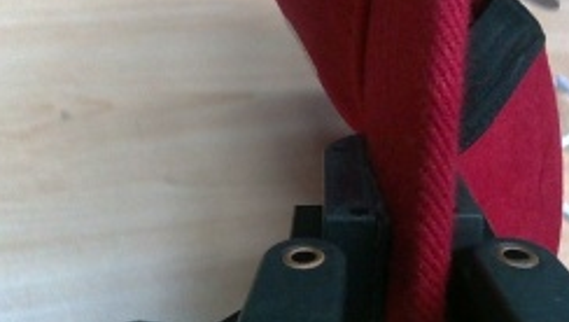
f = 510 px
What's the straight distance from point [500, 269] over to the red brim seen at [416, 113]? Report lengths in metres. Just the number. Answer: 0.027
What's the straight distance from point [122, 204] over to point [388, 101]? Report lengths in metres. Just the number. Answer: 0.156
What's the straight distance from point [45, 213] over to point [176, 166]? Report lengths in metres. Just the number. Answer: 0.055
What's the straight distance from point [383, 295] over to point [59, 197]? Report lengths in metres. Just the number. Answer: 0.166
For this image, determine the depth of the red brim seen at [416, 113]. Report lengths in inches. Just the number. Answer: 3.1
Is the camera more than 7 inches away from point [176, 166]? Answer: yes
